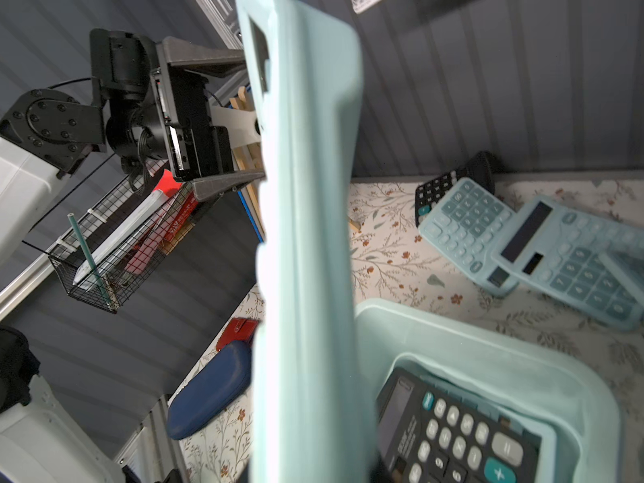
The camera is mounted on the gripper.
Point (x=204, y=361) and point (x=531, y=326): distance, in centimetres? distance from point (x=204, y=361) to point (x=531, y=326) is roughly 66.2 cm
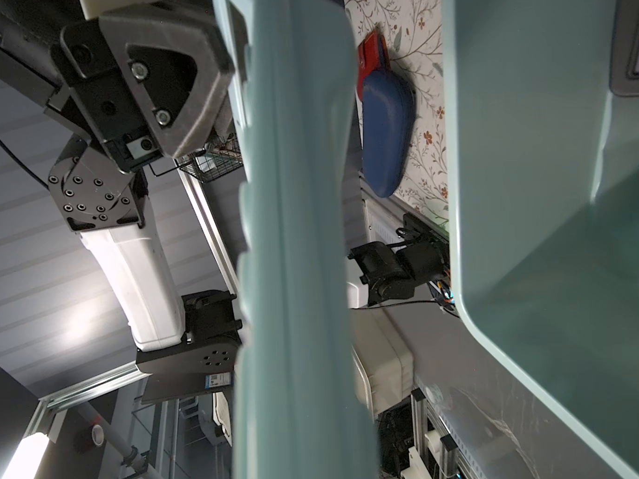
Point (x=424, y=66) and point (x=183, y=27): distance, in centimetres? distance from point (x=424, y=66) to point (x=183, y=27) is roughly 38.5 cm
